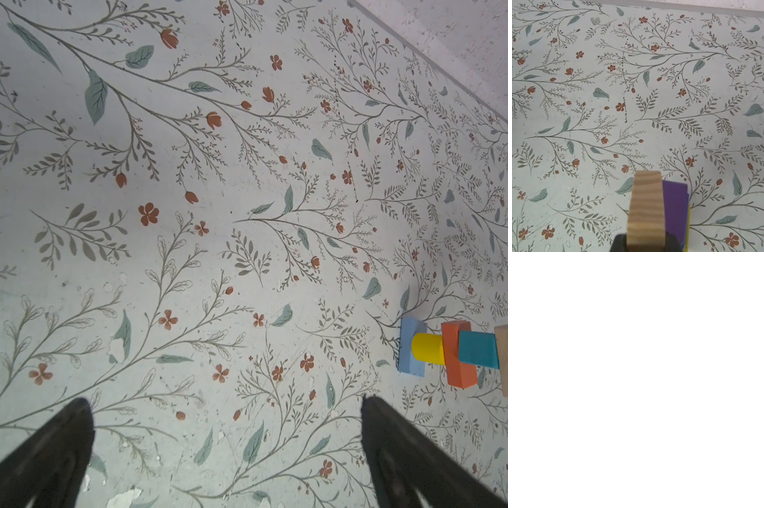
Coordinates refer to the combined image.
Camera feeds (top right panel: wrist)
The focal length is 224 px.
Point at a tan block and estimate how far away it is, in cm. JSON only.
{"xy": [646, 203], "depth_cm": 9.3}
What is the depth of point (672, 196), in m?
0.127
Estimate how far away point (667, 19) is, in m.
0.457
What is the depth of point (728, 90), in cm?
37.7
